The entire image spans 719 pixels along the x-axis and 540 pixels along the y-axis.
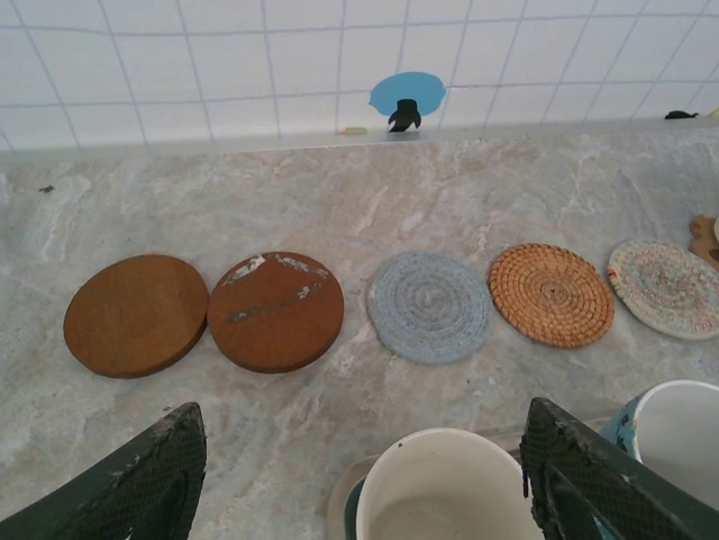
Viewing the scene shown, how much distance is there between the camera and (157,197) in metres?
0.438

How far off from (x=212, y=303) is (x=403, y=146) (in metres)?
0.282

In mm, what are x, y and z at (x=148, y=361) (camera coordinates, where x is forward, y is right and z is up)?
(322, -154, -66)

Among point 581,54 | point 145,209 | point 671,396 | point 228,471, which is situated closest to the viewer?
point 671,396

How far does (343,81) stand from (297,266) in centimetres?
24.0

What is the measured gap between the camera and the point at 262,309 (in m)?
0.352

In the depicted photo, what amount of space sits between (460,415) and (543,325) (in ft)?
0.355

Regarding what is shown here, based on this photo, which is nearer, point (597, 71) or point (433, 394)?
point (433, 394)

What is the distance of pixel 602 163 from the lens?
50.2 centimetres

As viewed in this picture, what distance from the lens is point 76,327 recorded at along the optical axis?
0.334 metres

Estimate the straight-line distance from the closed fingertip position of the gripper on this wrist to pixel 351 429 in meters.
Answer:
0.228

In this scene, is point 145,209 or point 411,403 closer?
point 411,403

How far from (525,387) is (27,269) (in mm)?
427

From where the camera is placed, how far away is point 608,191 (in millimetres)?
474

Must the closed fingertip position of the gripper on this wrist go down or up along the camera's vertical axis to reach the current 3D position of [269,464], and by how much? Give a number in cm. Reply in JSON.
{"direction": "down", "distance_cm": 9.5}

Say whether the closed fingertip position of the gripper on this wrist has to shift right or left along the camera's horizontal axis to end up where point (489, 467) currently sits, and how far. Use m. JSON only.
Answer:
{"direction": "right", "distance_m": 0.062}

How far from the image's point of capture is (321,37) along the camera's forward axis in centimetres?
45.1

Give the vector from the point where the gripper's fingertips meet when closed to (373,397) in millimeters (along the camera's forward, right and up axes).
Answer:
(228, 10, -59)

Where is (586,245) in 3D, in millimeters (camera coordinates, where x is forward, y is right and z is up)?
(424, 222, 25)

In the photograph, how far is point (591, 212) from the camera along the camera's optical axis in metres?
0.453

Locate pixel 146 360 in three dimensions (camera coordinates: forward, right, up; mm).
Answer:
(322, -155, -65)

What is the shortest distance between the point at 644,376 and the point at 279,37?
45.4cm

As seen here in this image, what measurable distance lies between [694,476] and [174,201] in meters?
0.459

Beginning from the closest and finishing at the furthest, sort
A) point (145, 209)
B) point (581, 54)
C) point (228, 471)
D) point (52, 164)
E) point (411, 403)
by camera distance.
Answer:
point (228, 471) < point (411, 403) < point (145, 209) < point (52, 164) < point (581, 54)

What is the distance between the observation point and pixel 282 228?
1.380 ft

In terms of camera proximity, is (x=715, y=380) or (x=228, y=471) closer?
(x=228, y=471)

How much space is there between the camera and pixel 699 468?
0.817 feet
